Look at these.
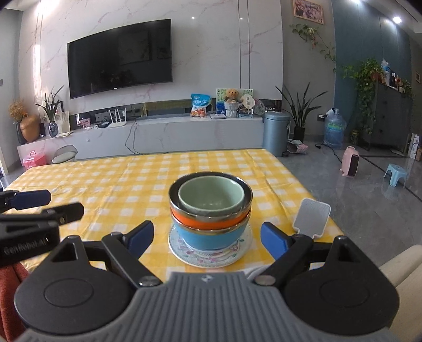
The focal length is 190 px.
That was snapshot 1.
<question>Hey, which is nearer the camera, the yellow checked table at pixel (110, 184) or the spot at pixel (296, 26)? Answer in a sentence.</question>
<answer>Comparing how far the yellow checked table at pixel (110, 184) and the spot at pixel (296, 26) are from the camera, the nearer is the yellow checked table at pixel (110, 184).</answer>
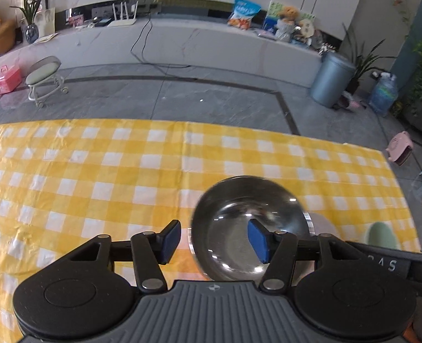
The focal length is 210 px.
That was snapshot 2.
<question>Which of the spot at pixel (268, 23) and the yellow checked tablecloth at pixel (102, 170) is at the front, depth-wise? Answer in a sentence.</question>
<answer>Weighing the spot at pixel (268, 23) against the yellow checked tablecloth at pixel (102, 170) for camera distance, the nearer is the yellow checked tablecloth at pixel (102, 170).</answer>
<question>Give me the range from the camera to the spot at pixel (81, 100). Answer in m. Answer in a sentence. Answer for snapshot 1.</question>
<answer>The z-distance from the camera to the spot at pixel (81, 100) is 1.80 metres.</answer>
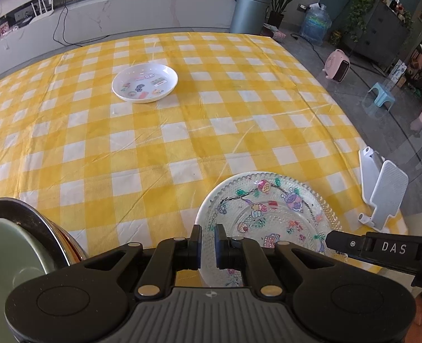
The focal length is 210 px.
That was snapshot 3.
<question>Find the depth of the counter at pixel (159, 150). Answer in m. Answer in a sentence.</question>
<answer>The counter at pixel (159, 150) is at a depth of 0.23 metres.</answer>
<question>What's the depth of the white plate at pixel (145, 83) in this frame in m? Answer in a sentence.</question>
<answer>From the viewpoint of this photo, the white plate at pixel (145, 83) is 0.28 metres away.</answer>
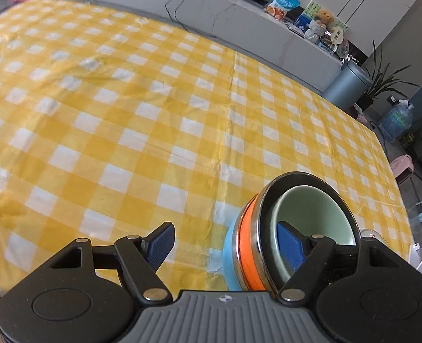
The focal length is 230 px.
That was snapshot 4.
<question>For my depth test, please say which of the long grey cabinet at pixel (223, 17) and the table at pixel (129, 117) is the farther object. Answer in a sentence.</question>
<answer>Between the table at pixel (129, 117) and the long grey cabinet at pixel (223, 17), the one that lies farther from the camera is the long grey cabinet.</answer>
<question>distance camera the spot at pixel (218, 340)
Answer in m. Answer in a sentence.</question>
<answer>Relative to the camera, the spot at pixel (218, 340) sits at a depth of 0.04 metres.</answer>
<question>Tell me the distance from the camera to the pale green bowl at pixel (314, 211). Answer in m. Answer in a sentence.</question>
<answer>The camera sees the pale green bowl at pixel (314, 211) at a depth of 0.18 metres.</answer>
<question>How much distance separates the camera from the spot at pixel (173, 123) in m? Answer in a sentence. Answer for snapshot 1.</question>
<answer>The distance between the lens and the spot at pixel (173, 123) is 1.79 metres.</answer>
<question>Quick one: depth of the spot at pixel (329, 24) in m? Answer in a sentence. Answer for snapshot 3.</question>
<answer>From the lens, the spot at pixel (329, 24) is about 1.49 metres away.</answer>
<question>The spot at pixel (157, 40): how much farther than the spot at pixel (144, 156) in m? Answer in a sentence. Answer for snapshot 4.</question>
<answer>The additional distance from the camera to the spot at pixel (157, 40), beyond the spot at pixel (144, 156), is 0.15 metres.</answer>
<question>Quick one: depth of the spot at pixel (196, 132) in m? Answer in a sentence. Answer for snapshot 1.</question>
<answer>Seen from the camera, the spot at pixel (196, 132) lies at a depth of 1.85 metres.</answer>
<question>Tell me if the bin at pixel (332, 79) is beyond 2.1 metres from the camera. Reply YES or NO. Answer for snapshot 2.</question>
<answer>NO.</answer>
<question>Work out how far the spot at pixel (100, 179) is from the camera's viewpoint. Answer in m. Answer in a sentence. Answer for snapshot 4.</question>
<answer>The camera is separated from the spot at pixel (100, 179) by 0.22 metres.</answer>
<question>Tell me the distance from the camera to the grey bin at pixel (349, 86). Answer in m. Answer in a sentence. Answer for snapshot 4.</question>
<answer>The distance between the lens and the grey bin at pixel (349, 86) is 1.40 metres.</answer>
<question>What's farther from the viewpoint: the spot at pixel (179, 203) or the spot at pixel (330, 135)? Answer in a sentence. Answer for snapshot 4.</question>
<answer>Checking the spot at pixel (179, 203) against the spot at pixel (330, 135), the farther from the camera turns out to be the spot at pixel (330, 135).</answer>
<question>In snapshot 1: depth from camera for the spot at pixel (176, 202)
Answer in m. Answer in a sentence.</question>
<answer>Seen from the camera, the spot at pixel (176, 202) lies at a depth of 0.27 metres.</answer>
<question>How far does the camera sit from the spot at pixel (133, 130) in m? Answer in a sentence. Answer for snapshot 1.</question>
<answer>Seen from the camera, the spot at pixel (133, 130) lies at a depth of 1.78 metres.</answer>
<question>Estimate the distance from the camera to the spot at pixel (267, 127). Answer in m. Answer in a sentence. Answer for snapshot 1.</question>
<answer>The distance between the lens and the spot at pixel (267, 127) is 1.72 metres.</answer>
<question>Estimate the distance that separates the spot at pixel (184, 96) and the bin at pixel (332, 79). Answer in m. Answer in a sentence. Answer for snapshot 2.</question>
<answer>Measured in 3D, the distance from the spot at pixel (184, 96) to the bin at pixel (332, 79) is 1.03 metres.</answer>
